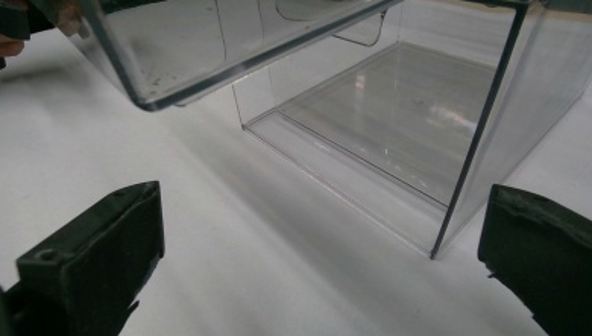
- In this picture, how far from the camera is the box at [389, 99] in meters? Round it.
- 0.25 m
- Where along the depth axis is the point at [447, 274], counting from the camera in meters? Round it.
- 0.15 m
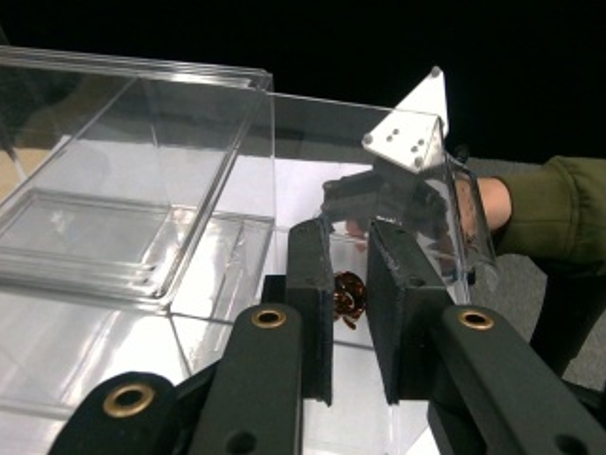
- In this picture, how far from the camera is the point at [519, 256] in meters? Round it.
- 1.26 m
- Where along the depth axis is the point at [546, 349], counting from the camera in meters? Round it.
- 0.55 m
